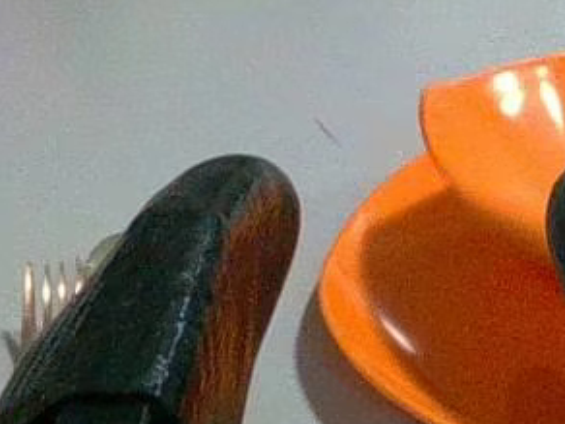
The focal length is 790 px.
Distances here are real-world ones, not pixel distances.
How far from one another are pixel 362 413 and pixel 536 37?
1.057 ft

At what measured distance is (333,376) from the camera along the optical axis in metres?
0.261

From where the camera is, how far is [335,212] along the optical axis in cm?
33.5

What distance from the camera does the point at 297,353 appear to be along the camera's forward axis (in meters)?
0.272

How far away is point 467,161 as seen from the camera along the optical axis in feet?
0.902

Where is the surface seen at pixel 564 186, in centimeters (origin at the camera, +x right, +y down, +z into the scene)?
(3.6, -0.3, 9.8)

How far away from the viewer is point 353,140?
1.278 feet

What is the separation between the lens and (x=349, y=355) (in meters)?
0.245

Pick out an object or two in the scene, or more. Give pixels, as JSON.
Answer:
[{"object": "orange plastic plate", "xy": [509, 324]}, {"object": "gold-coloured metal fork", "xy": [55, 293]}]

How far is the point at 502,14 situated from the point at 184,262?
1.634 ft

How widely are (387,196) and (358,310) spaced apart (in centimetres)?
6.6

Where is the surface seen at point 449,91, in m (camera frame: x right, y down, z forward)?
(0.065, -0.047, 0.299)

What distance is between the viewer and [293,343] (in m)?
0.275

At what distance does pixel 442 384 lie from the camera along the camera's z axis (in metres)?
0.241
